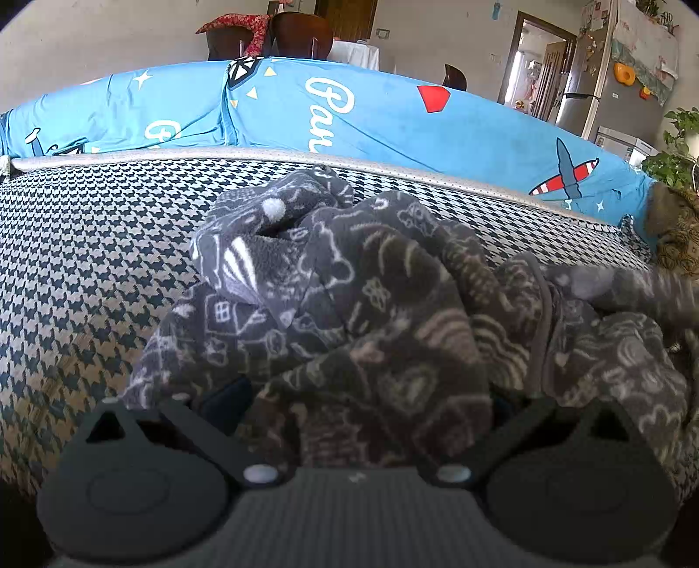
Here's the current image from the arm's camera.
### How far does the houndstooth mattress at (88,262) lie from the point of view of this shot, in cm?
around 22.9 centimetres

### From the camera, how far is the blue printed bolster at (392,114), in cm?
around 46.1 centimetres

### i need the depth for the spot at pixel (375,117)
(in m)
around 0.462 metres

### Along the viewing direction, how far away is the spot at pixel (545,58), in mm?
around 2965 millimetres

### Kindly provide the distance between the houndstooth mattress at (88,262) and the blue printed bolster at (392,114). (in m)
around 0.470 metres

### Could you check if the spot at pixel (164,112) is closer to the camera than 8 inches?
no

